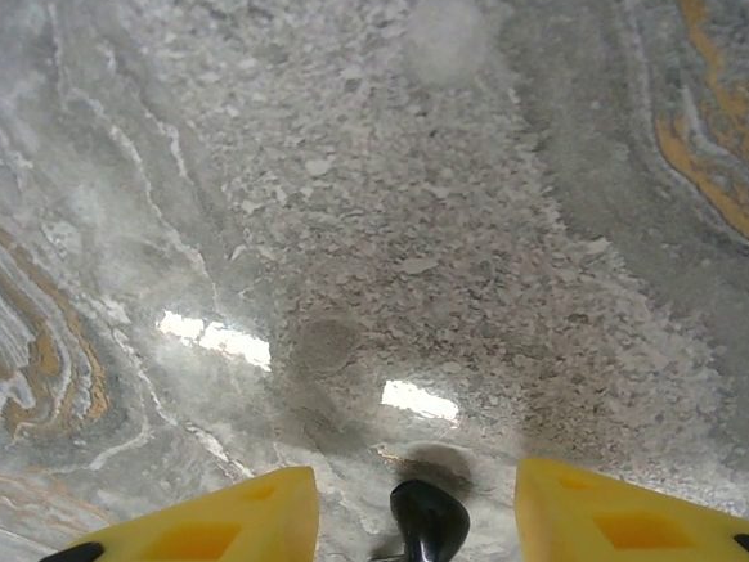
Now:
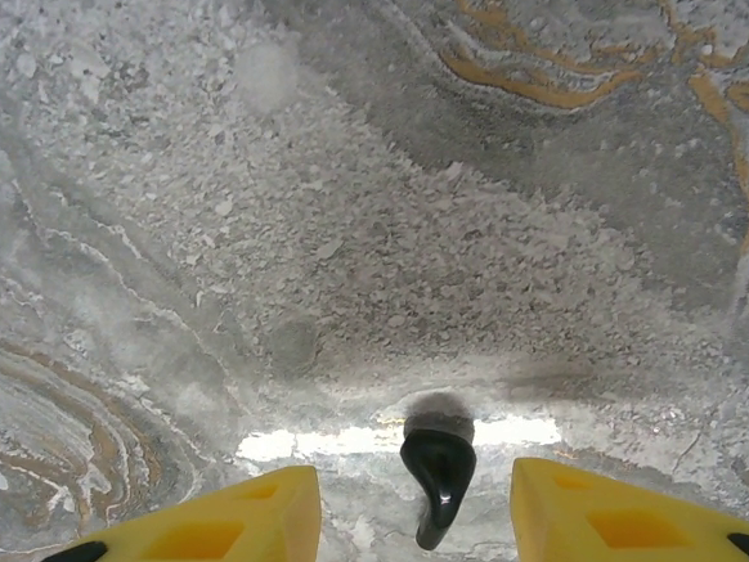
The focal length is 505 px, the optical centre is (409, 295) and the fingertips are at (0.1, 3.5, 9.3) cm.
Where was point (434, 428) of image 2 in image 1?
[433, 481]
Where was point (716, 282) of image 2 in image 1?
out of view
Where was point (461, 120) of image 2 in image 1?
[635, 198]
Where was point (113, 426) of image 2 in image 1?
[66, 344]
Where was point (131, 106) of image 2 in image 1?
out of view
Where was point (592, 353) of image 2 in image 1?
[626, 471]
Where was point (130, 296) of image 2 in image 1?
[152, 214]
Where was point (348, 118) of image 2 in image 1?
[515, 137]
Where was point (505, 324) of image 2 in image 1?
[559, 414]
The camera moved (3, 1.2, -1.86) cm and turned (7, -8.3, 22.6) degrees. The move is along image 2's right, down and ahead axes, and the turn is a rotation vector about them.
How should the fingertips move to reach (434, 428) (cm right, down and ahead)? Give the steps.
In image 1: (433, 481)
Lens distortion: small
With the camera's turn undone = (433, 481) rotated by (-7, 8.3, -22.6) degrees = (598, 519)
Disparity in x = 598 - 434 = 164 px
Pixels from centre = 598 - 409 = 189 px
Depth = (focal length · move right - pixels from centre · move ahead) / disparity = (505 · 3 - 189 · (-1.86)) / 164 = (1515 - (-351.54)) / 164 = 1866.54 / 164 = 11.4 cm
Right of the camera = (x - centre x) · depth / focal length = (434 - 409) · 11.4 / 505 = 0.6 cm
Down from the camera = (y - centre y) · depth / focal length = (428 - 295) · 11.4 / 505 = 3.0 cm
Offset = (right, down, depth) - fingertips = (0.6, 3.0, 11.4) - (0.1, 3.5, 9.3) = (0.5, -0.5, 2.1) cm
Would the fingertips close on that exact spot? no
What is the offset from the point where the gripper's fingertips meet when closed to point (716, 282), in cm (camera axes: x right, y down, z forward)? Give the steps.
In image 1: out of view, so can't triangulate
Depth by eye ≈ 9.9 cm
Right of the camera = (x - centre x) · depth / focal length = (716 - 409) · 9.9 / 505 = 6.0 cm
Down from the camera = (y - centre y) · depth / focal length = (282 - 295) · 9.9 / 505 = -0.3 cm
Offset = (right, down, depth) - fingertips = (6.0, -0.3, 9.9) - (0.1, 3.5, 9.3) = (5.9, -3.8, 0.6) cm
Would the fingertips close on that exact spot? no
